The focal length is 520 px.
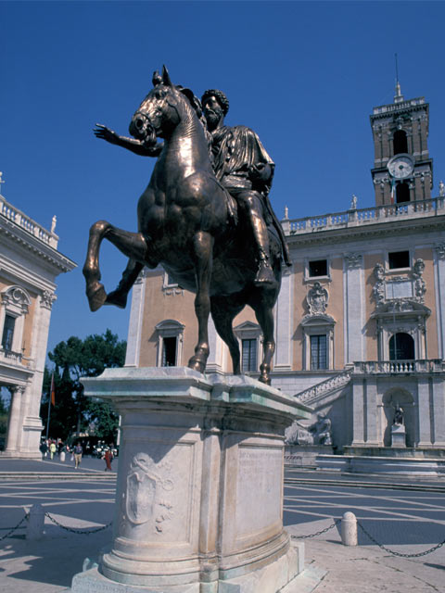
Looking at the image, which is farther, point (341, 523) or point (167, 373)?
point (341, 523)

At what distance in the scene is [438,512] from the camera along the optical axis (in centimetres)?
1257

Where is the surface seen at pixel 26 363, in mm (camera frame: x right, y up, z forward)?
(-12015, -4119, 31922)

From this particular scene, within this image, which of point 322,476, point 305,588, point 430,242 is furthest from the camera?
point 430,242

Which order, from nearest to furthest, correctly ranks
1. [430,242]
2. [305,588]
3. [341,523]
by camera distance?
[305,588] → [341,523] → [430,242]

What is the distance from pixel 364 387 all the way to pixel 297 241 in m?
11.8

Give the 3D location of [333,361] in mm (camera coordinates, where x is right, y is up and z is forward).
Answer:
(7031, -4148, 33062)

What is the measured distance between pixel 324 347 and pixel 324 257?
6264 millimetres

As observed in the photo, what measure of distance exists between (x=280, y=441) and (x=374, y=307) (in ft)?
96.2

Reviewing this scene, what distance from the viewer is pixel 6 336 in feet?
102

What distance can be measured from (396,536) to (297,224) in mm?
29500

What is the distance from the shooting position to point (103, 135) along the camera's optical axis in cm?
477

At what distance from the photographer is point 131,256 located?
4.61 metres

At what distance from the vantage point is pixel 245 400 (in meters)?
4.03

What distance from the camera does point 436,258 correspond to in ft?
106

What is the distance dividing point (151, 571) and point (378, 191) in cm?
4749

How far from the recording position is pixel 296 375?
33.5 metres

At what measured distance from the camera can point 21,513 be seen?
1010 cm

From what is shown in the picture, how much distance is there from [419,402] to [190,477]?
25747mm

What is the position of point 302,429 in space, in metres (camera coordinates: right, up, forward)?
(4.45, -7.38, 28.91)

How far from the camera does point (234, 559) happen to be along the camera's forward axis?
4016 millimetres

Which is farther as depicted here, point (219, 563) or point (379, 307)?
point (379, 307)

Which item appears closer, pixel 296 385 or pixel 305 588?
pixel 305 588
